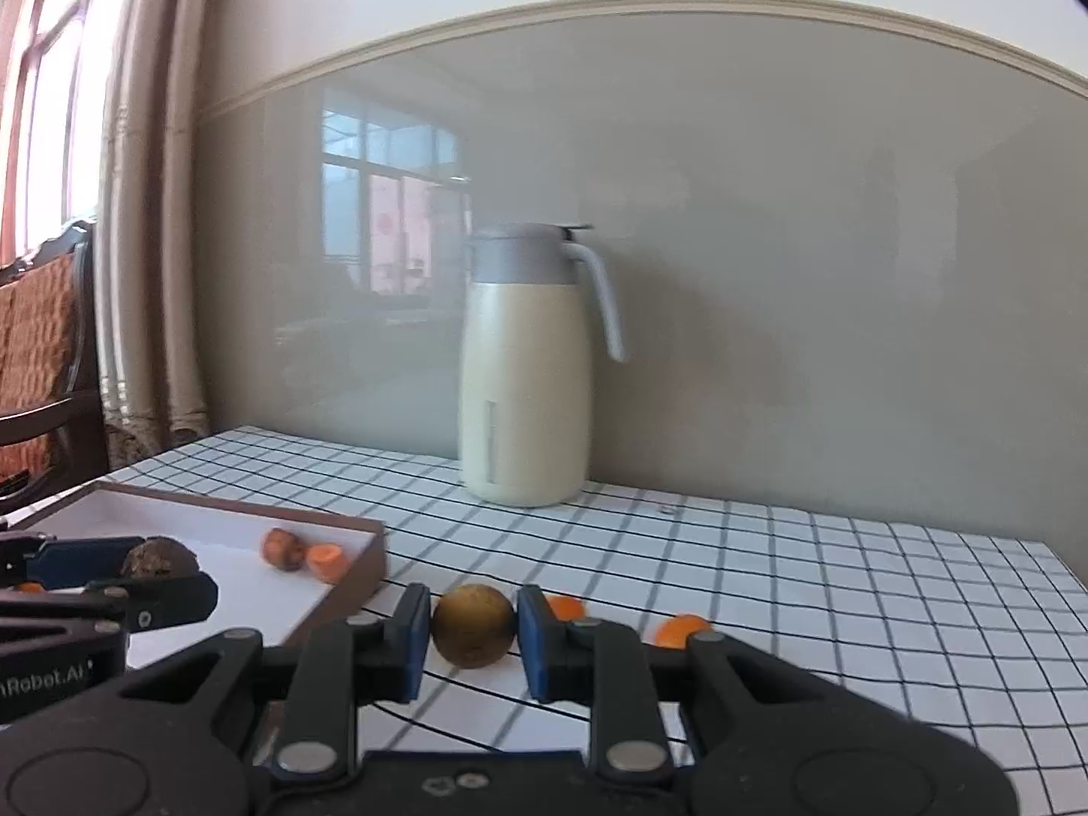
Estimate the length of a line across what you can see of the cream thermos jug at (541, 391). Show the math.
Actual span: about 27.1 cm
Endpoints: (535, 506), (550, 225)
Span in the image = sqrt((550 - 535)^2 + (506 - 225)^2) = 281 px
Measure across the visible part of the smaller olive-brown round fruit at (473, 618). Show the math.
Actual span: about 2.1 cm
Endpoints: (473, 584), (473, 668)
Span in the image = 668 - 584 = 84 px
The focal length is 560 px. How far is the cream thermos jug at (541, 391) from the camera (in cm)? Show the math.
Depth = focal length * actual span / span in the image = 560 * 27.1 / 281 = 54.0 cm
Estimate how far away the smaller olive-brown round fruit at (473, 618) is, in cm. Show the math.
Depth = focal length * actual span / span in the image = 560 * 2.1 / 84 = 14.0 cm
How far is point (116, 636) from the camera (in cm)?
11.9
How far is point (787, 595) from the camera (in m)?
0.382
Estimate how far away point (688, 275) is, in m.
0.531
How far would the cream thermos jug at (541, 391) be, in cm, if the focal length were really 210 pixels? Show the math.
Depth = focal length * actual span / span in the image = 210 * 27.1 / 281 = 20.3 cm
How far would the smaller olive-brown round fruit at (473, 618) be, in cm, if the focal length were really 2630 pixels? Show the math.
Depth = focal length * actual span / span in the image = 2630 * 2.1 / 84 = 65.8 cm
